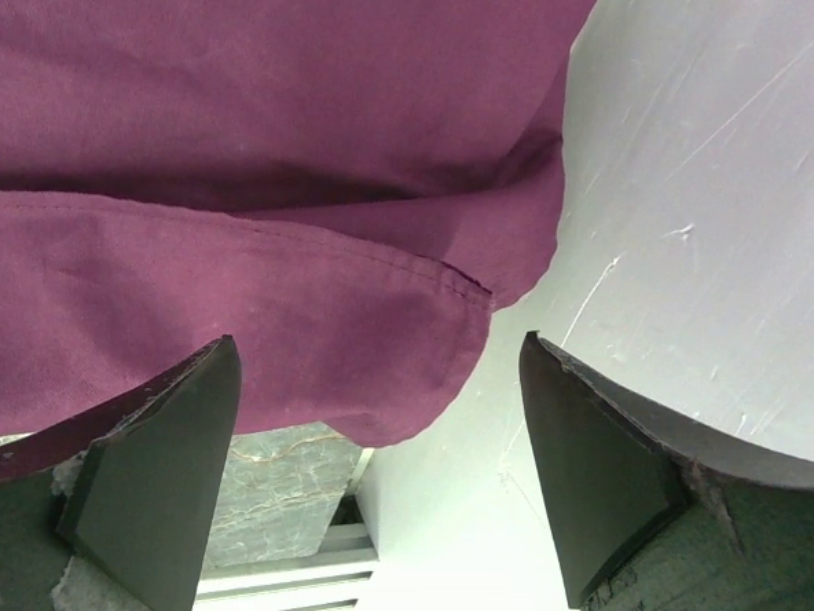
left or right to line up w/ the purple cloth @ 154,150? Tell me briefly.
Left!
what is distance of the purple cloth @ 154,150 to the camera
Use inches. No need to be exact. Answer in a sentence.
It's roughly 7 inches from the lens.
